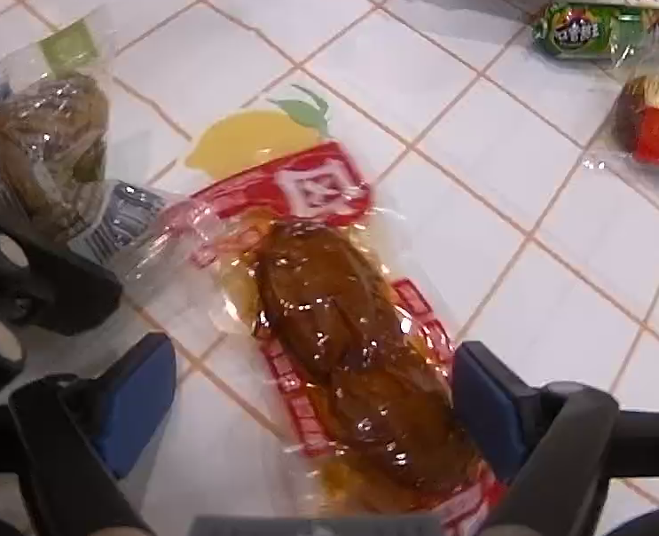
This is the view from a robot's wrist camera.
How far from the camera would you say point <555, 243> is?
Approximately 8.2 inches.

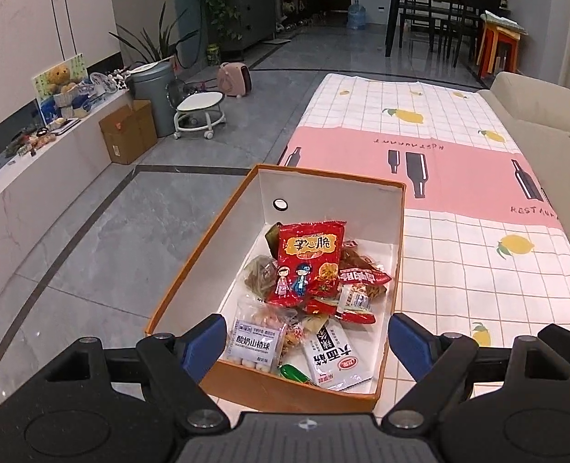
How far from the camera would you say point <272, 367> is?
Approximately 13.5 inches.

